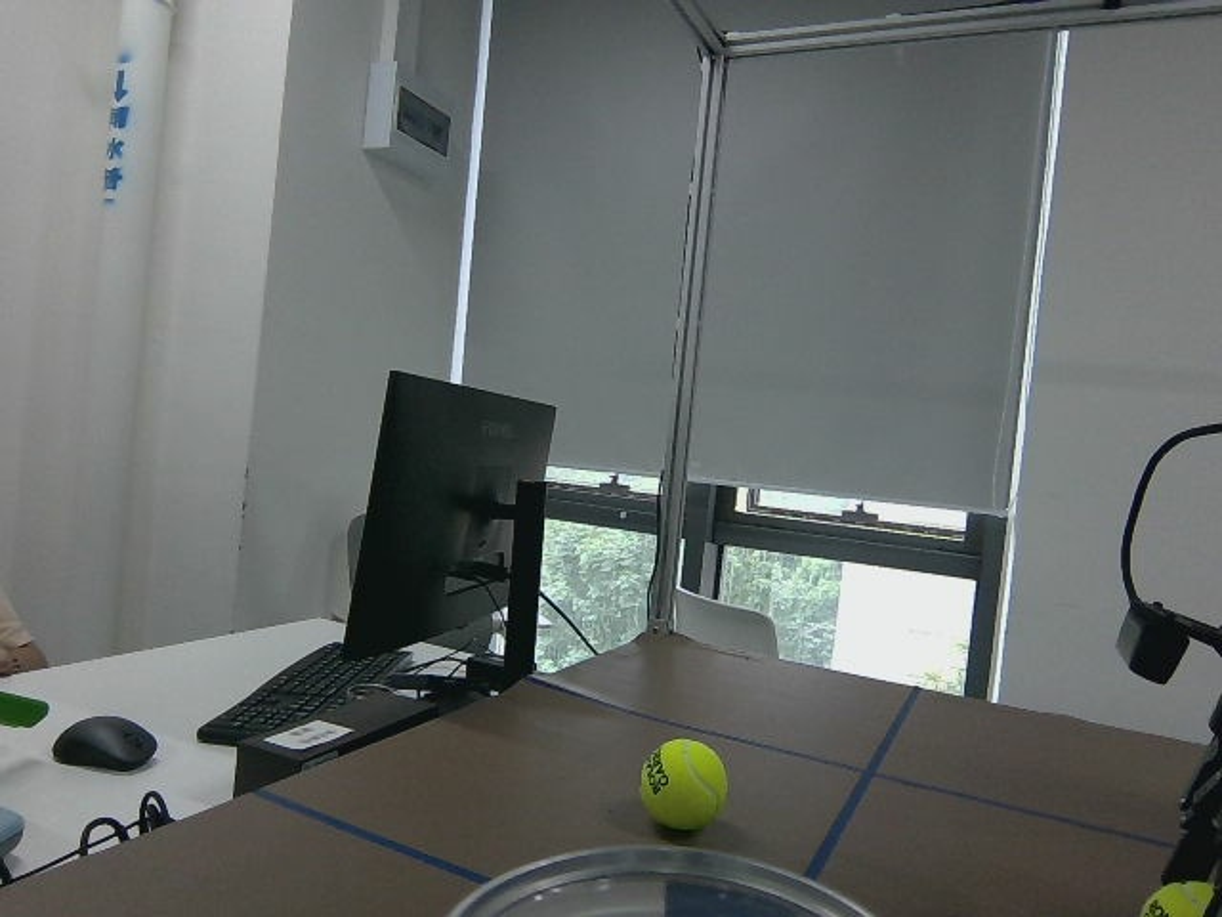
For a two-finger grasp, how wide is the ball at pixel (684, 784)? 2.6 inches.
